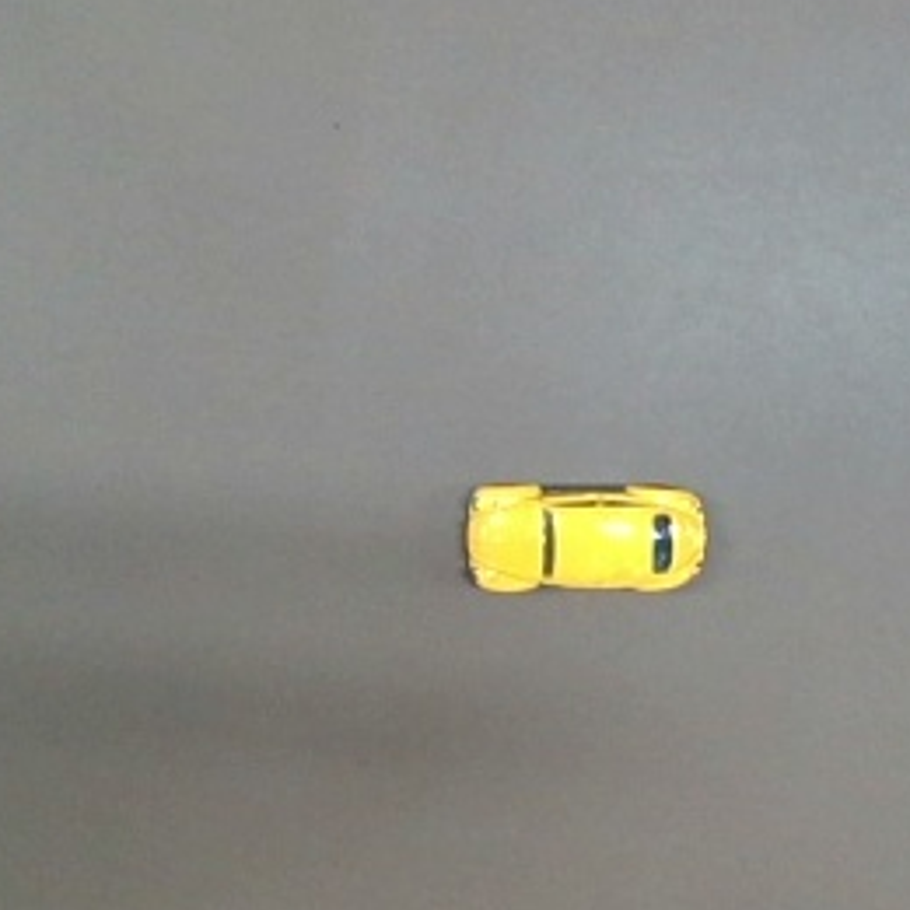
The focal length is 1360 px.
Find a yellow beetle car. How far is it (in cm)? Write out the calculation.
Pixel: (533, 537)
Edges: (467, 537), (705, 537)
Size in pixels = 705 − 467 = 238 px
Actual size ≈ 10.7 cm
Depth = focal length × actual size ÷ size in pixels = 1360 × 10.7 ÷ 238 = 61.1 cm
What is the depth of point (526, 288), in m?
0.62
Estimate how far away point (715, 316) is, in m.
0.62
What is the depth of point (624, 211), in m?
0.62
